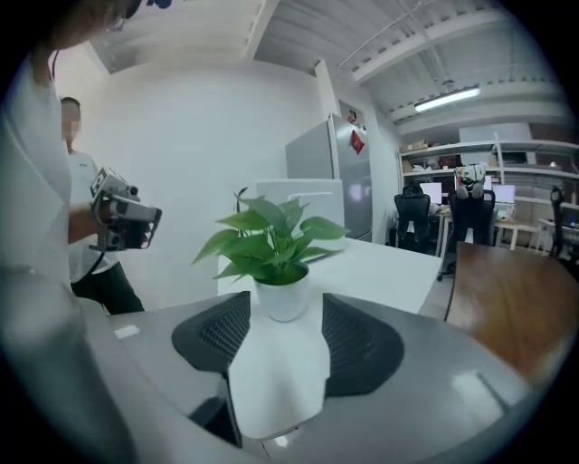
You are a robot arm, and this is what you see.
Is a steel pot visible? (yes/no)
No

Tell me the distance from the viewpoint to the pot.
About 19.0 centimetres

